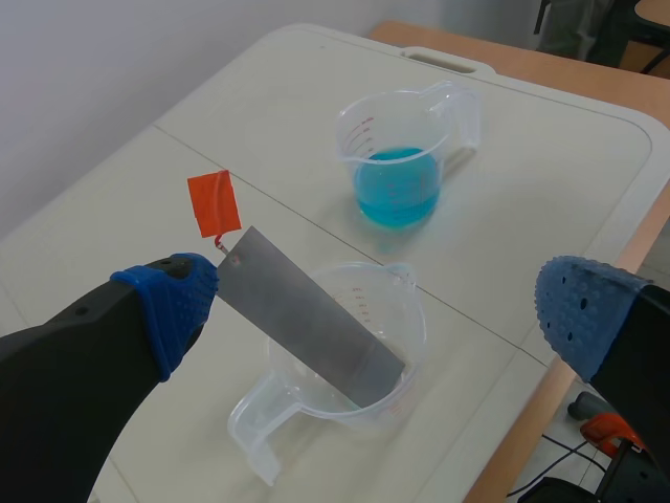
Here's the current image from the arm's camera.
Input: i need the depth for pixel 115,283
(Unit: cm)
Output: 8.7
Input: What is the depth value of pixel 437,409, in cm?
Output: 27.9
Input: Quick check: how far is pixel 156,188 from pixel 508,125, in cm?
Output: 38.8
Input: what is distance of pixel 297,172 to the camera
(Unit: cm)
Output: 43.6
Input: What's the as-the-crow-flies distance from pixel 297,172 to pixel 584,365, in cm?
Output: 37.6
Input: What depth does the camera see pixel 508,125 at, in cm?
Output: 40.9
